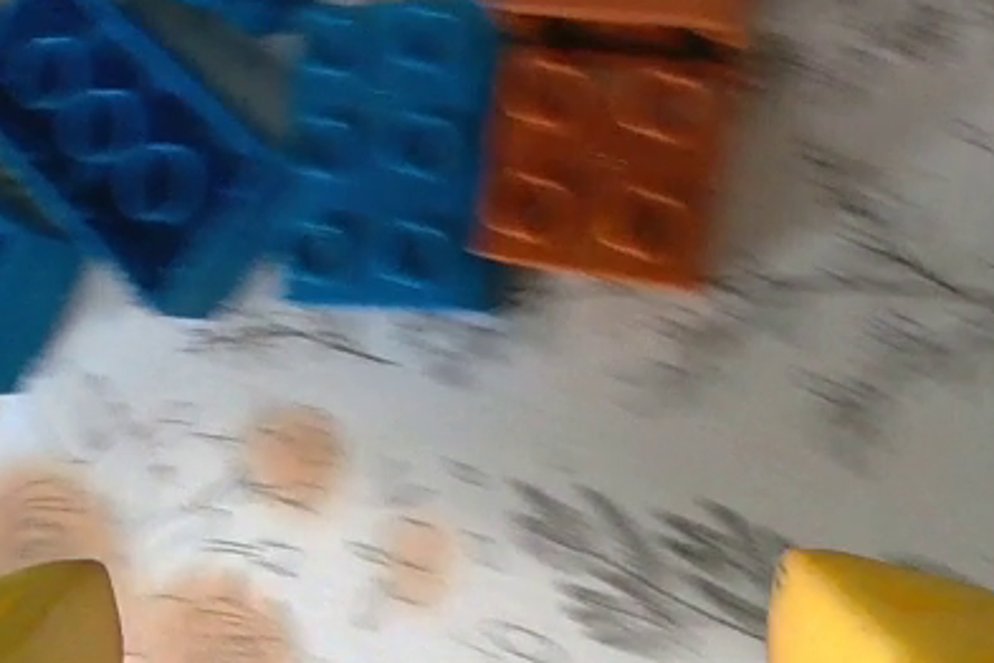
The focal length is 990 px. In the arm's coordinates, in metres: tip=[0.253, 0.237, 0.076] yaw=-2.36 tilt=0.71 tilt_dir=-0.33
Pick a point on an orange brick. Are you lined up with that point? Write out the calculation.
Orange brick: pixel (615, 105)
Where the gripper would land if lowered vertically: (587, 531)
Gap right in the image ~ 0.012 m
Gap up in the image ~ 0.059 m
Image right, in the arm's axes = (cos(yaw), sin(yaw)) = (cos(-2.36), sin(-2.36)) = (-0.710, -0.704)
Image up, in the arm's axes = (-sin(yaw), cos(yaw)) = (0.704, -0.710)
Move = gap right * image right + gap up * image up = 0.012 * (-0.710, -0.704) + 0.059 * (0.704, -0.710) = (0.033, -0.050) m
New position = tip + move = (0.253, 0.237) + (0.033, -0.050) = (0.286, 0.187) m
Distance to move = sqrt(0.033**2 + (-0.050)**2) = 0.060 m
Lined up (within 0.02 m)? 0.060 >= 0.02, so no
